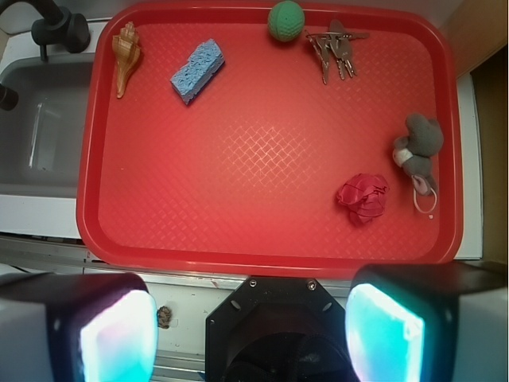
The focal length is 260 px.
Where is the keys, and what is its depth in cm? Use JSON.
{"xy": [336, 48], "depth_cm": 28.9}
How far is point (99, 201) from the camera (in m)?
0.29
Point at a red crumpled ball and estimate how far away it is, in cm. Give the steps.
Pixel: (363, 197)
Endpoints: (347, 210), (386, 181)
Apparent size = √((386 - 347)² + (210 - 181)²) = 49 px
Real size ≈ 4.8 cm
Depth = focal length × real size / apparent size = 260 × 4.8 / 49 = 25.5 cm
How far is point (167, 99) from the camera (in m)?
0.30
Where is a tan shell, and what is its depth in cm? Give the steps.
Pixel: (126, 55)
Endpoints: (116, 61), (138, 59)
Apparent size = √((138 - 116)² + (61 - 59)²) = 22 px
Real size ≈ 2.5 cm
Depth = focal length × real size / apparent size = 260 × 2.5 / 22 = 29.5 cm
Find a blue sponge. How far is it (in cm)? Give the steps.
Pixel: (197, 70)
Endpoints: (178, 93), (218, 46)
Apparent size = √((218 - 178)² + (93 - 46)²) = 62 px
Real size ≈ 6.7 cm
Depth = focal length × real size / apparent size = 260 × 6.7 / 62 = 28.1 cm
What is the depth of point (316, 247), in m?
0.28
